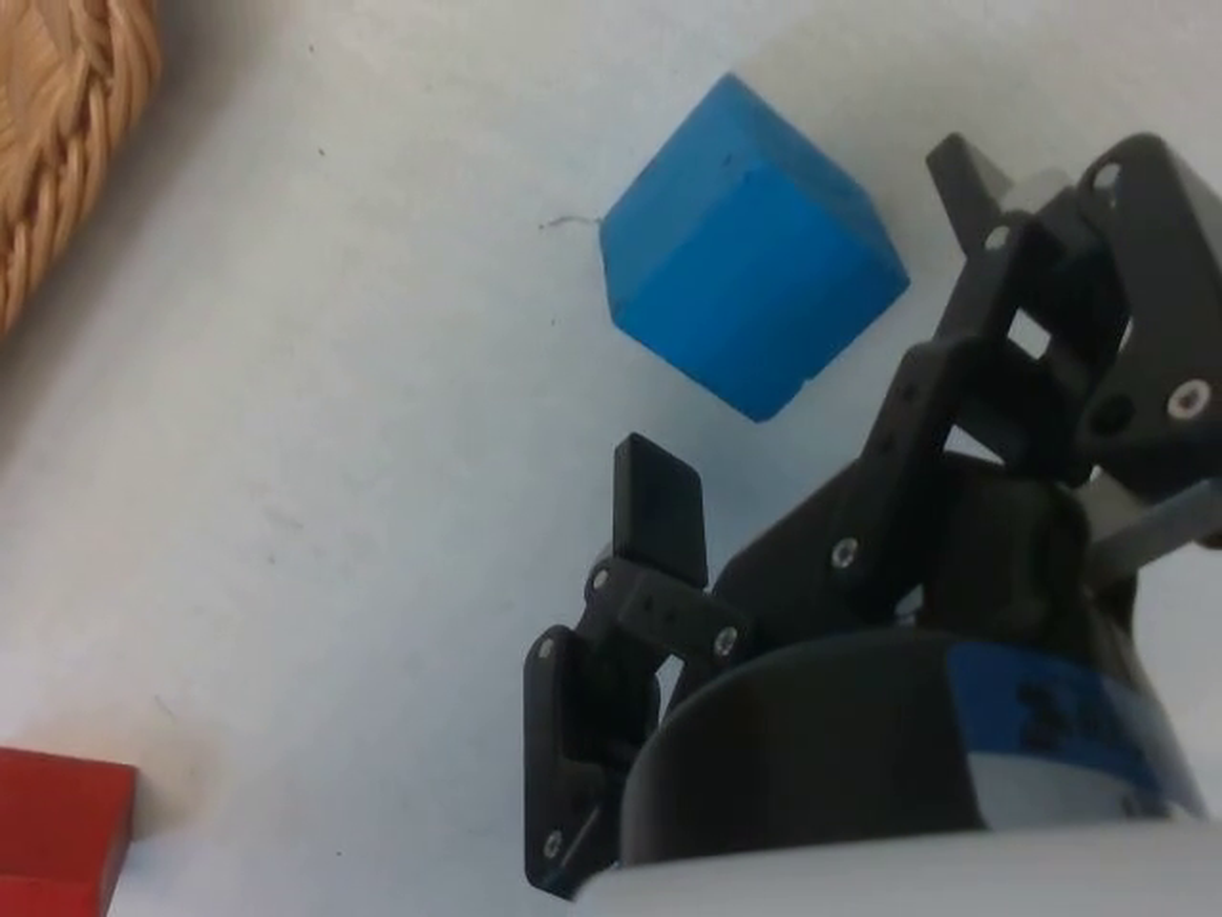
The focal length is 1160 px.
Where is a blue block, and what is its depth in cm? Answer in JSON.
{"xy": [755, 268], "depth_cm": 25.3}
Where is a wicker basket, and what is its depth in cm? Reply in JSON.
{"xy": [58, 144], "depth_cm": 21.7}
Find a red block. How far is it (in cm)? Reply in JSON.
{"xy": [58, 833], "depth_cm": 39.4}
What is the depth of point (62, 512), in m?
0.35
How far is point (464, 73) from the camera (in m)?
0.27
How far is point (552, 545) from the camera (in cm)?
36.7
